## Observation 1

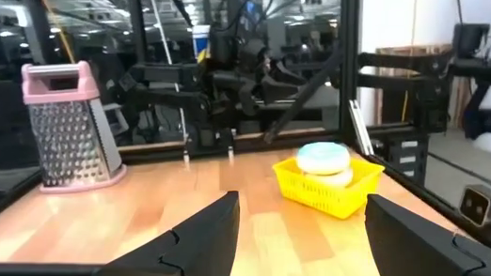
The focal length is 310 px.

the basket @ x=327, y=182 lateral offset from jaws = Right by 7.1 cm.
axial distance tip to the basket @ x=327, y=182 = 32.0 cm.
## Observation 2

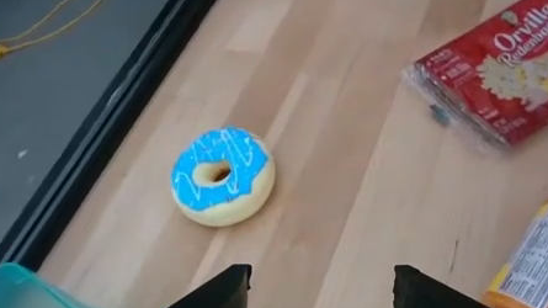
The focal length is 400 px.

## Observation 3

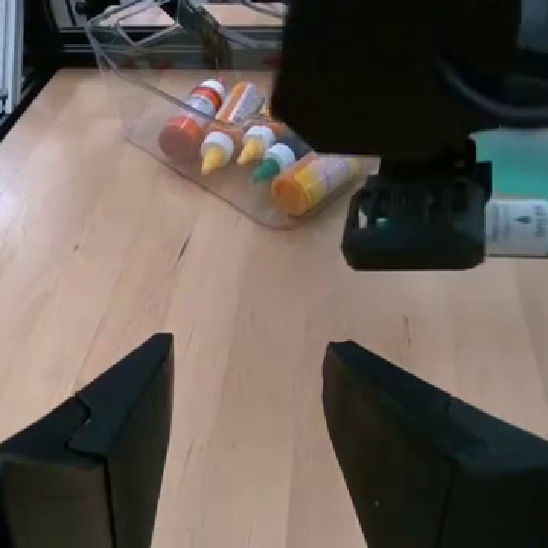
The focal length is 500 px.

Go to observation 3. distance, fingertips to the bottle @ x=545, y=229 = 15.3 cm.
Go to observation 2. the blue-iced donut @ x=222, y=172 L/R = Left.
